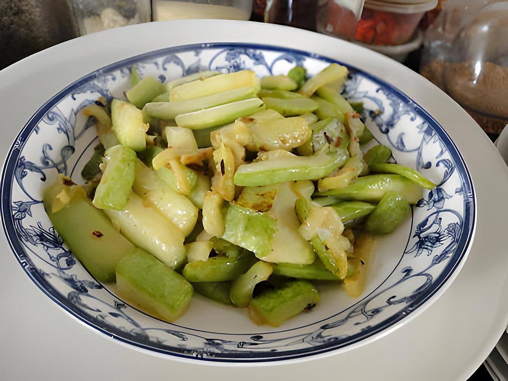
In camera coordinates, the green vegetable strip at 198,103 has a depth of 43 cm.
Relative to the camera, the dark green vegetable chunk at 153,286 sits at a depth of 36 cm.
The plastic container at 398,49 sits 60 cm from the camera.
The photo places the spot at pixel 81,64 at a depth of 49 cm.
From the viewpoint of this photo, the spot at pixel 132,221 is 39 cm away.
